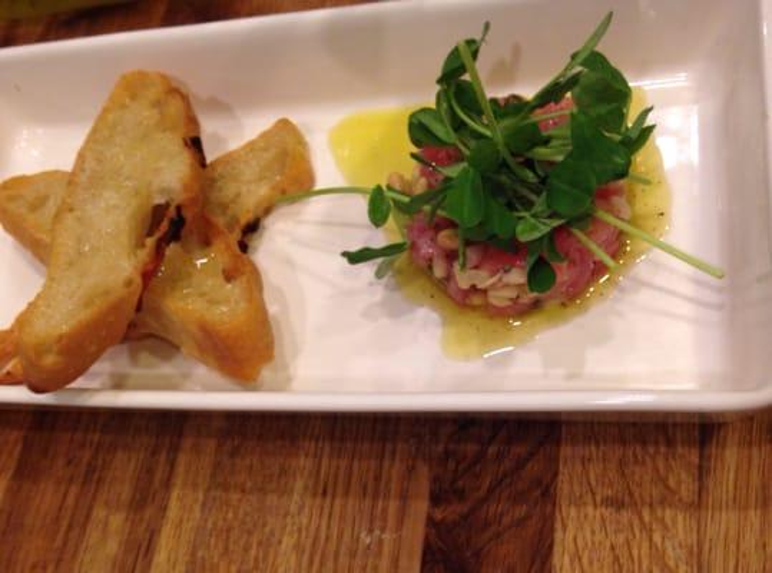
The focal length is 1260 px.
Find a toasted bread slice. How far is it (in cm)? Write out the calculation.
Position in the image: (111, 227)
Edges: (42, 390), (171, 83)
Span in the image = √((171 − 42)² + (390 − 83)²) = 333 px
Physical span ≈ 9.3 cm
Depth = focal length × physical span / span in the image = 1260 × 9.3 / 333 = 35.2 cm
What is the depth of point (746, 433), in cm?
31.8
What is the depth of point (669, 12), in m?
0.358
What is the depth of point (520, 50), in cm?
37.3
